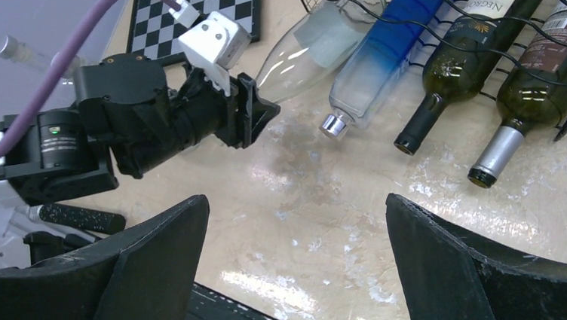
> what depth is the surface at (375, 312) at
410 mm
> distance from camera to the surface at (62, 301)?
64 mm
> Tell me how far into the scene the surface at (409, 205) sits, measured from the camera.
122 mm
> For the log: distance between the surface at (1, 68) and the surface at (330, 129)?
676 mm
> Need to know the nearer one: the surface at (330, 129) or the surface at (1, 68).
the surface at (330, 129)
